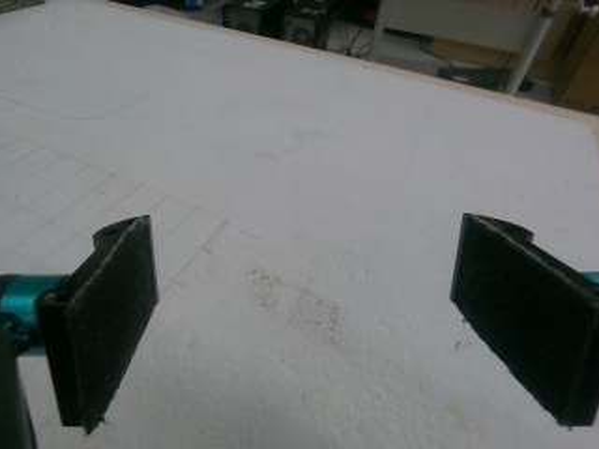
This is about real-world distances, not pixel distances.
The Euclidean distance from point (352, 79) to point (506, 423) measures 0.304 metres.
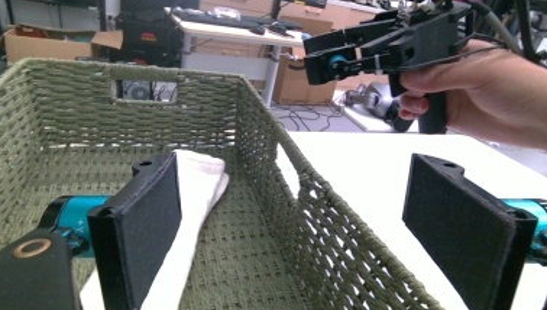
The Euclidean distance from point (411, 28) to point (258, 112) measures 0.187 metres.
